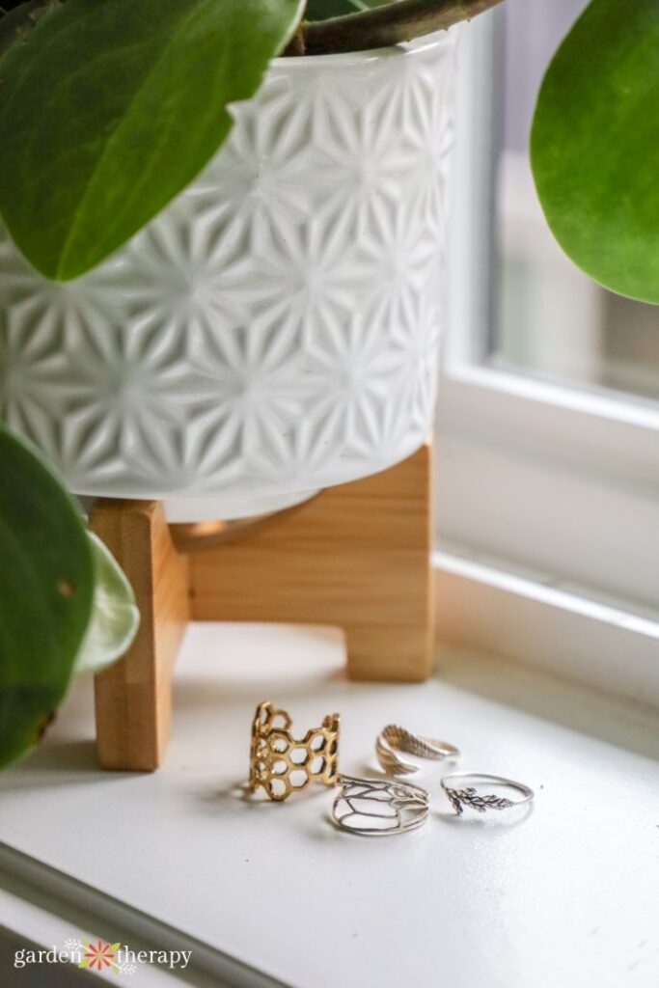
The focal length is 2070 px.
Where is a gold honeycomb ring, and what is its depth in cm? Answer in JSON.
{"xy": [290, 753], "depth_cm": 46.9}
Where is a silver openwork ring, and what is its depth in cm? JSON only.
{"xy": [378, 807], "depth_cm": 46.0}
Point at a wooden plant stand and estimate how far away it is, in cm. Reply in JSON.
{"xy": [269, 581], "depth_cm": 50.6}
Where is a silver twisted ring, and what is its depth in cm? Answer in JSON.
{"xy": [479, 798], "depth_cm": 45.4}
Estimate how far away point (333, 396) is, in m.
0.43
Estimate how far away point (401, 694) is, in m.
0.51
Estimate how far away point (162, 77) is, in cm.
36.5
